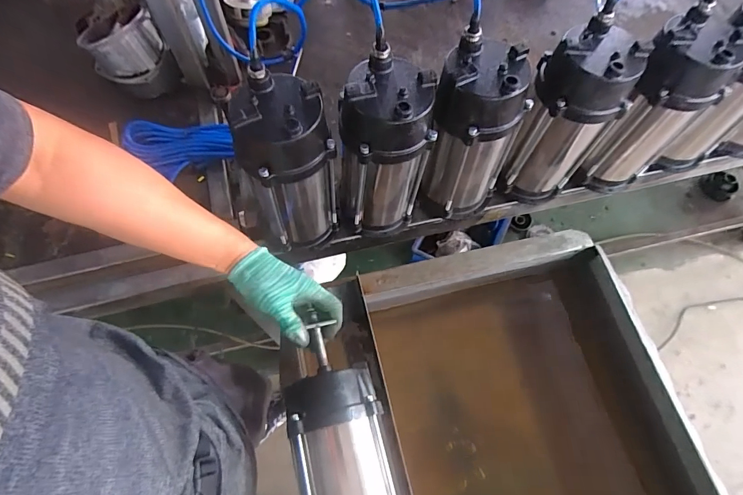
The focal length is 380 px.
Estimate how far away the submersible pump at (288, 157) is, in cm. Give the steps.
Opposite edges: (259, 64), (295, 250)
True size ≈ 27.9 cm
Apparent size = √((295 − 259)² + (250 − 64)²) = 189 px
Distance = focal length × true size ÷ apparent size = 380 × 27.9 ÷ 189 = 56.1 cm
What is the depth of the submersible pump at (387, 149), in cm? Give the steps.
Opposite edges: (384, 42), (384, 231)
True size ≈ 28.6 cm
Apparent size = 231 − 42 = 189 px
Distance = focal length × true size ÷ apparent size = 380 × 28.6 ÷ 189 = 57.5 cm
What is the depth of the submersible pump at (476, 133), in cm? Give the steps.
Opposite edges: (479, 26), (448, 217)
True size ≈ 30.2 cm
Apparent size = √((479 − 448)² + (217 − 26)²) = 193 px
Distance = focal length × true size ÷ apparent size = 380 × 30.2 ÷ 193 = 59.5 cm
